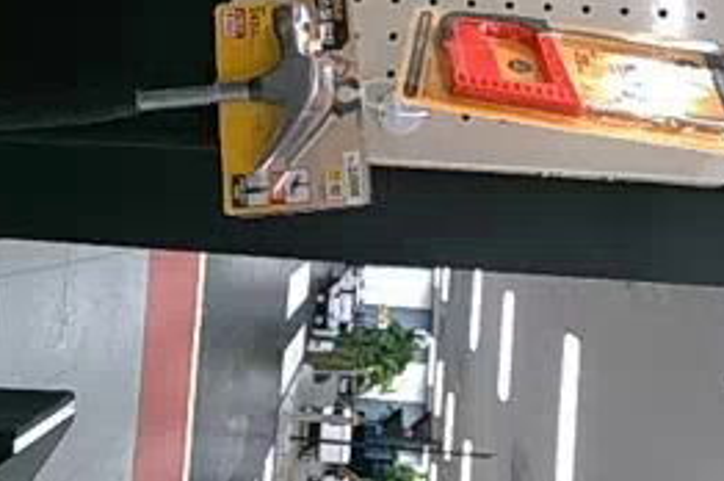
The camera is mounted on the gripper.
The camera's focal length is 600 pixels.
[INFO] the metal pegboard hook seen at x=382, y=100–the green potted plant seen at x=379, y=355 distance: 584.7 cm
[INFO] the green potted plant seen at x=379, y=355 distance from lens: 595.4 cm
